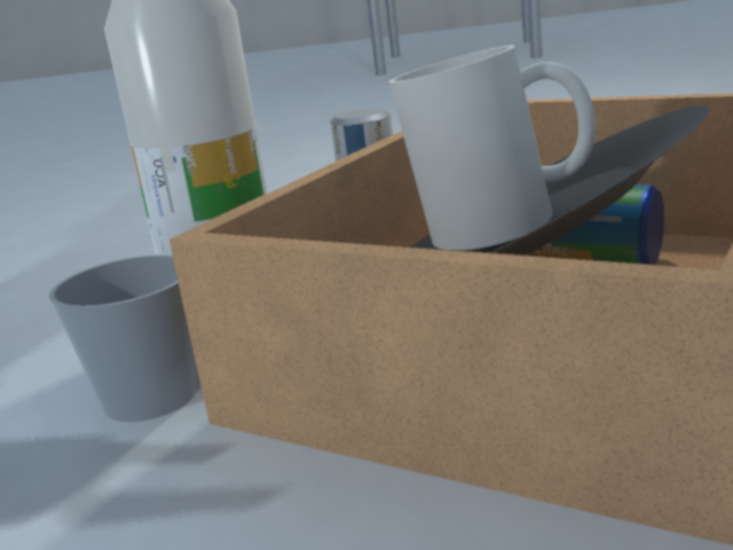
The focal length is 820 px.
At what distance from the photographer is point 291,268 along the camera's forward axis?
0.420 m

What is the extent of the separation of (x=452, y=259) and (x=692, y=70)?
1322 millimetres

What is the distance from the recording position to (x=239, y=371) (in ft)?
1.539

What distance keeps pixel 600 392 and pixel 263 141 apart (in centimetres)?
109.1

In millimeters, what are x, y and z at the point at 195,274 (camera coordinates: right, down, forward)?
(-96, 0, 459)

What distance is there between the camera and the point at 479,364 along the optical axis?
1.250 feet

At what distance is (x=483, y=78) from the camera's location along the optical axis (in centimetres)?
45.6

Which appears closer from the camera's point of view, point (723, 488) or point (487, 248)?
point (723, 488)

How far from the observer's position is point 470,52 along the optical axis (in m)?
2.259

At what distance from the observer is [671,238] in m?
0.693

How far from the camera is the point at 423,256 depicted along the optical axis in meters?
0.381

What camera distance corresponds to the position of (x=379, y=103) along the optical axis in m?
1.600

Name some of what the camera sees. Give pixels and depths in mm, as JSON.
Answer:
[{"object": "mug", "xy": [483, 146], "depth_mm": 466}, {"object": "cup", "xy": [131, 336], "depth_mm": 486}]

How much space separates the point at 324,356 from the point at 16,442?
0.723ft

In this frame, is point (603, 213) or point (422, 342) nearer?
point (422, 342)

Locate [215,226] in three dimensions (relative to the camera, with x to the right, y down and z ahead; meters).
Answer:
(-0.087, -0.028, 0.473)

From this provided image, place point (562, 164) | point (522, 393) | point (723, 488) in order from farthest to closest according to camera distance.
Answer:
point (562, 164) → point (522, 393) → point (723, 488)

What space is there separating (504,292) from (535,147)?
160 millimetres
